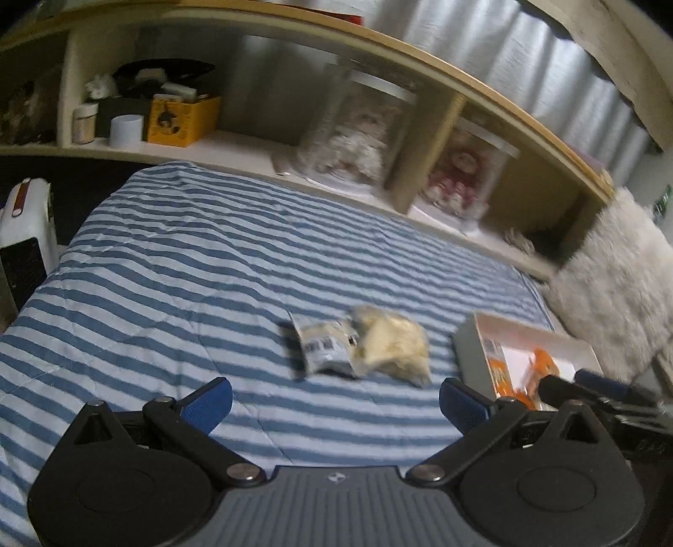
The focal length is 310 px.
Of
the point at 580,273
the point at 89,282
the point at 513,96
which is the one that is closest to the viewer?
the point at 89,282

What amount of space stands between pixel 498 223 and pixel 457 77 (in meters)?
0.516

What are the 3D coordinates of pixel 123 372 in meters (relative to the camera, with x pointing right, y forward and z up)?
(-0.162, 0.197, -0.050)

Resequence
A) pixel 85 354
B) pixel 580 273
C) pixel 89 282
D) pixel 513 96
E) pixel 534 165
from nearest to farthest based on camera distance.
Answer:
pixel 85 354, pixel 89 282, pixel 580 273, pixel 513 96, pixel 534 165

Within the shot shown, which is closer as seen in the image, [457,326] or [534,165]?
[457,326]

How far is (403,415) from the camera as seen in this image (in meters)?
0.285

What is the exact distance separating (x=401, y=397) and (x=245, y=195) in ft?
1.127

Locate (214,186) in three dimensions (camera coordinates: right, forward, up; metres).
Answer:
(-0.179, 0.417, 0.180)

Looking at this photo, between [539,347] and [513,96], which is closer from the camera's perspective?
[539,347]

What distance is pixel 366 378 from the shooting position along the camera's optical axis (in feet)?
0.971

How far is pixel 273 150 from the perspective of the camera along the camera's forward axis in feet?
1.980

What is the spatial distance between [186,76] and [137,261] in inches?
19.24

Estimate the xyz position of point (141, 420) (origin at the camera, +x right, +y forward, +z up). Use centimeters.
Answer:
(-6.3, 8.4, -3.7)

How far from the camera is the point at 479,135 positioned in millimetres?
470

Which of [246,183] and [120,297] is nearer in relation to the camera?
[120,297]

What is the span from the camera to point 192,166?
43.9 cm

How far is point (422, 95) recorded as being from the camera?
0.454 m

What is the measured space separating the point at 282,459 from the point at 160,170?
0.453 meters

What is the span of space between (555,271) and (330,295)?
0.728 meters

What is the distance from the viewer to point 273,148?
1.998 ft

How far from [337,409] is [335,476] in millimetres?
207

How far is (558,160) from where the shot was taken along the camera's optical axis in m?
0.472

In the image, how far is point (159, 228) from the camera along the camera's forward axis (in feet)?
1.036
